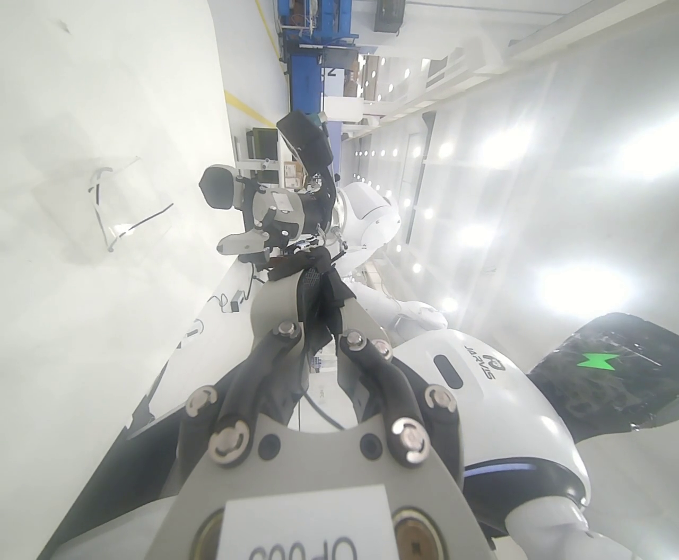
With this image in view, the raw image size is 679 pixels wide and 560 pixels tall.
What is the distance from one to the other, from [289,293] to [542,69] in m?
5.658

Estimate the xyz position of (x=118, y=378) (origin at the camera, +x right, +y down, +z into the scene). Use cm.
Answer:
(-26.8, 12.9, 30.4)

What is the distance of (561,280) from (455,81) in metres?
4.194

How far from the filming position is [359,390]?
0.273ft

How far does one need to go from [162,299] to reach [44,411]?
0.635 ft

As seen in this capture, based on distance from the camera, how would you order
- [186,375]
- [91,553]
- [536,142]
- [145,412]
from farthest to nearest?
1. [536,142]
2. [186,375]
3. [145,412]
4. [91,553]

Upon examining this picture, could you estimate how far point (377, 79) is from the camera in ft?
18.382

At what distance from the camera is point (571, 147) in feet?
10.562

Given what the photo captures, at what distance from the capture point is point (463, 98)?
486.4cm

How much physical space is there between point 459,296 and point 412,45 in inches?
192.94

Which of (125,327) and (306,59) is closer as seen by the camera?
(125,327)

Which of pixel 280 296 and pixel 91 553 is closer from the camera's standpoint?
pixel 280 296

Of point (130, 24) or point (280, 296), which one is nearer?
point (280, 296)

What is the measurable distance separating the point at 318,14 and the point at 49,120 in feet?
19.509

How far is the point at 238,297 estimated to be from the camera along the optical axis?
2537 mm

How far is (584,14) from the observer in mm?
2948

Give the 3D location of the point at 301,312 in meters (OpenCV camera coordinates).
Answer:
(-0.012, 0.016, 0.110)

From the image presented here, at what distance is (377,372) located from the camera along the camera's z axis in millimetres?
78

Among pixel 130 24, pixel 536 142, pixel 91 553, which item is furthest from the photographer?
pixel 536 142

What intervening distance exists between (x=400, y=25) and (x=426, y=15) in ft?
1.366

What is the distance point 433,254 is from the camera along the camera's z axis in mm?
5704

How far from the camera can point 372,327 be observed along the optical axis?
10.3cm

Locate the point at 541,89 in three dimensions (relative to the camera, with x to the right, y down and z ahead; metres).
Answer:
(3.227, -2.830, 3.560)
